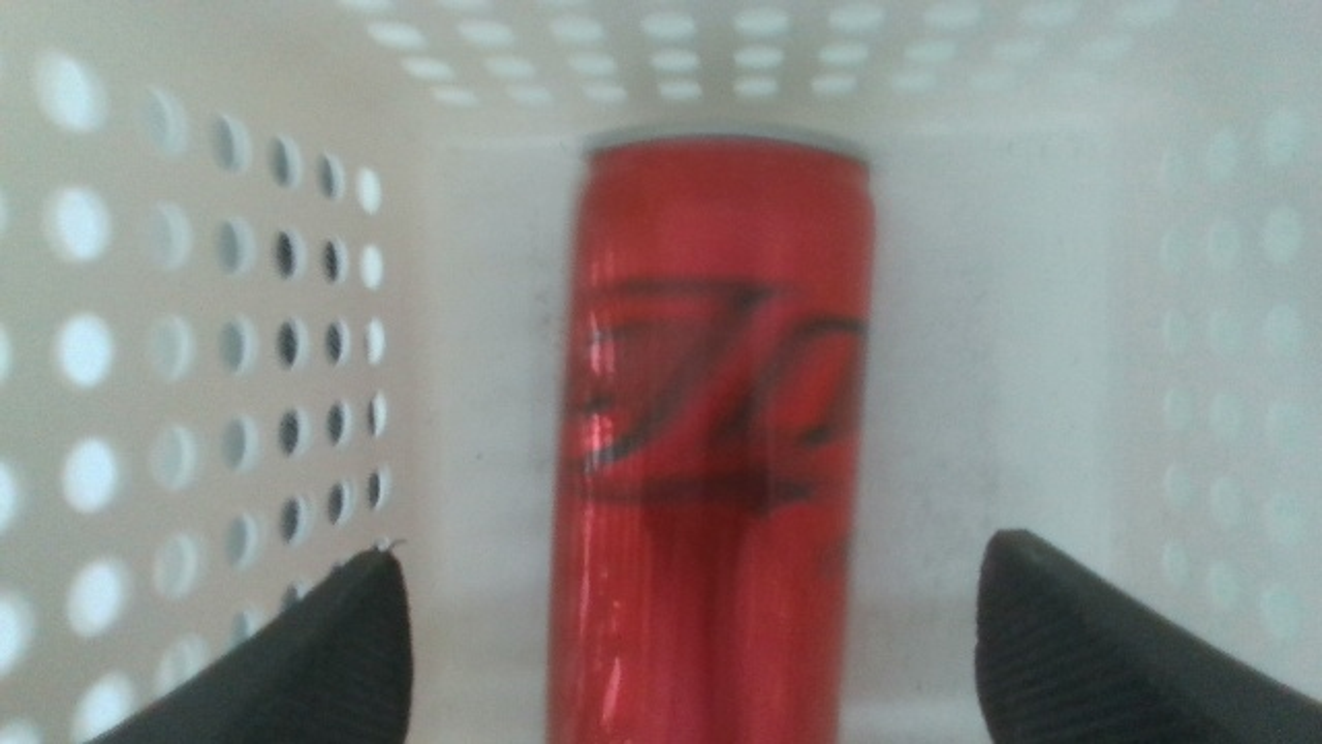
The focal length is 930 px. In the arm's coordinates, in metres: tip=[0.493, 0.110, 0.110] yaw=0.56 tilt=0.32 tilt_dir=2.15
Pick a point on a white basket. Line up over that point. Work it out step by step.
White basket: pixel (186, 393)
Spot straight below the gripper: (688, 530)
Error right in the picture: about -0.072 m
Error up in the picture: about 0.030 m
Picture right, in the arm's axes = (cos(yaw), sin(yaw)) = (cos(0.56), sin(0.56)) = (0.847, 0.531)
Picture up, in the arm's axes = (-sin(yaw), cos(yaw)) = (-0.531, 0.847)
Move = error right * picture right + error up * picture up = -0.072 * (0.847, 0.531) + 0.030 * (-0.531, 0.847) = (-0.077, -0.013) m
New position = tip + move = (0.493, 0.110) + (-0.077, -0.013) = (0.416, 0.097) m
Distance to move = sqrt((-0.077)^2 + (-0.013)^2) = 0.078 m
Lined up before the move (within 0.02 m)? 0.078 >= 0.02, so no
